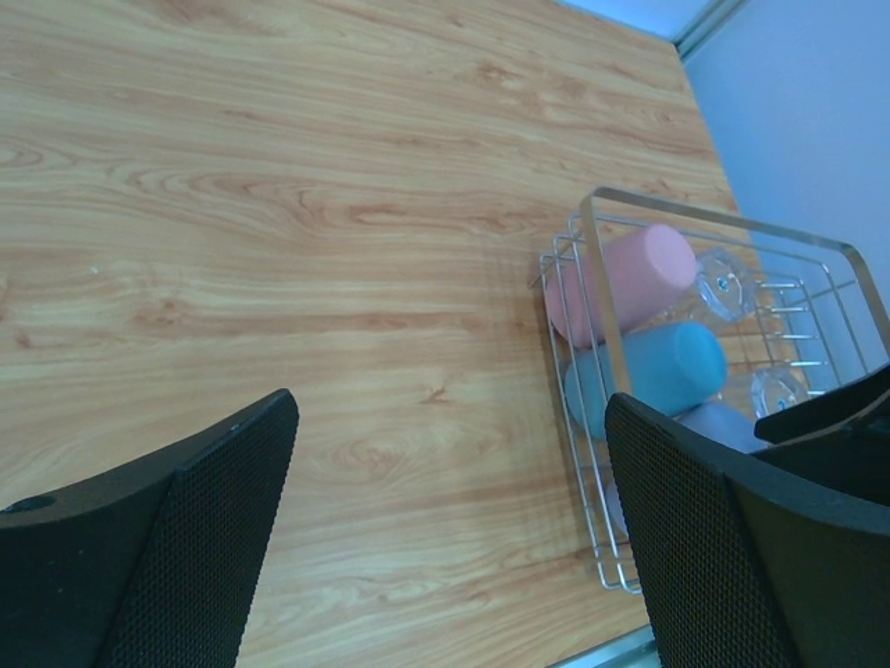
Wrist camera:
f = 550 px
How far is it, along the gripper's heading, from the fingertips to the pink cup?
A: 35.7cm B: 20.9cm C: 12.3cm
B

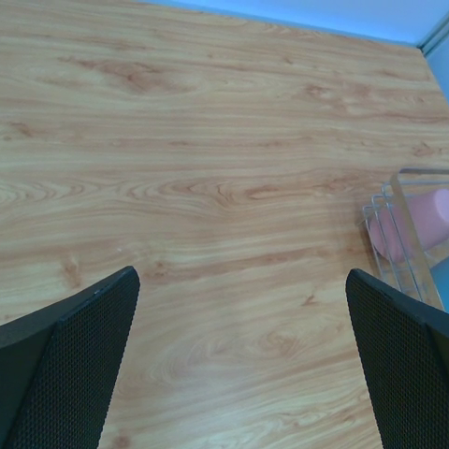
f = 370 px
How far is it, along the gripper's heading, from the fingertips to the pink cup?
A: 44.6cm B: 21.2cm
B

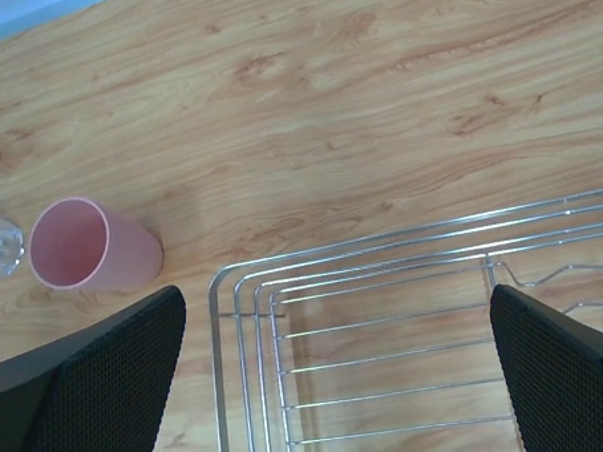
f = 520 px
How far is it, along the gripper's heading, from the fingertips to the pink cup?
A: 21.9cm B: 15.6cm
A

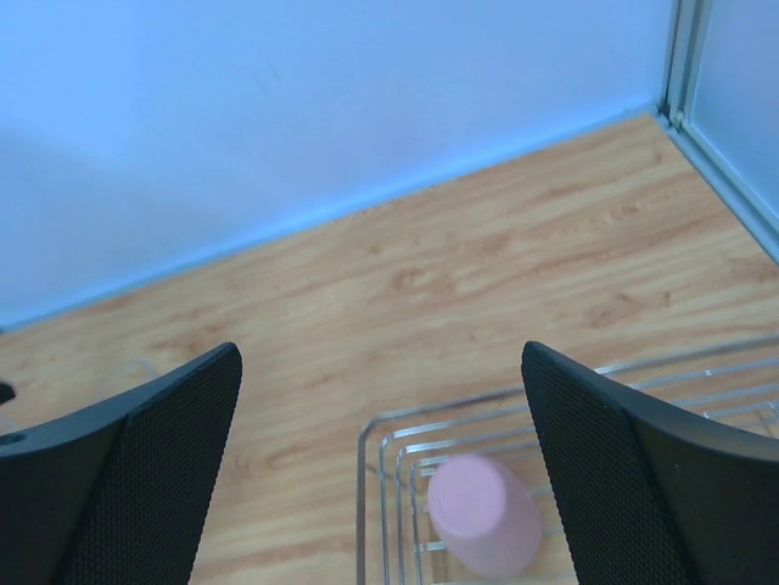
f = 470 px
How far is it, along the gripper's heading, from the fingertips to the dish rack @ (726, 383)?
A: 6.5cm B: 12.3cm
B

